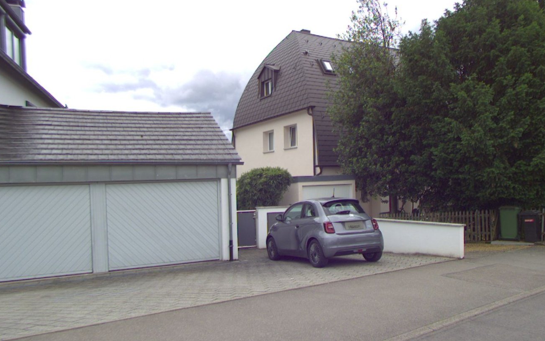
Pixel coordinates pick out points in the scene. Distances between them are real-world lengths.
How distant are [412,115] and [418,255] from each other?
5.87 m

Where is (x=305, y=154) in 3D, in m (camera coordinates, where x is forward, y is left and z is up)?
(20.65, -1.61, 0.73)

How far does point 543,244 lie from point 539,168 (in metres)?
2.08

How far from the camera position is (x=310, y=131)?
66.3 feet

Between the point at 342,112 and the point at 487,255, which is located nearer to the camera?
the point at 487,255

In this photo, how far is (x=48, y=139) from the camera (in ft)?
34.7

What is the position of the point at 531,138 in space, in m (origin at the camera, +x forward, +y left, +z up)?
(12.20, -7.50, 0.86)

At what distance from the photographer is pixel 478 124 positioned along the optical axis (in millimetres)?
12475

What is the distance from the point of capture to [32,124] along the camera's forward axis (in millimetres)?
11341

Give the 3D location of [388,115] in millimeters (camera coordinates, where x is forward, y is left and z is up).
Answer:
(15868, -4383, 1987)

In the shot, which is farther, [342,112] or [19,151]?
[342,112]

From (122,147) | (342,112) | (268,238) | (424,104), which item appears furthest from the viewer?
(342,112)

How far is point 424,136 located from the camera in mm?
14894

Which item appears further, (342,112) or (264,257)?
(342,112)

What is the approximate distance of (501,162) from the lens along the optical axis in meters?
11.8

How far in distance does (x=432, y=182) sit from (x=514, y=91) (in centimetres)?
401

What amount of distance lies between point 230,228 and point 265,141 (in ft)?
45.2

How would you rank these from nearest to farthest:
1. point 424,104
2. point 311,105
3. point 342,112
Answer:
point 424,104
point 342,112
point 311,105

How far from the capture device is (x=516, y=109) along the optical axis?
1196 centimetres

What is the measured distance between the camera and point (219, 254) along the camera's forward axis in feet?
36.6

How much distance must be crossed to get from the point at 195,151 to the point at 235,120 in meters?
16.4

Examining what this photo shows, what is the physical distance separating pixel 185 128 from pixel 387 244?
22.4 ft

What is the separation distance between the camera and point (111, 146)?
35.0ft
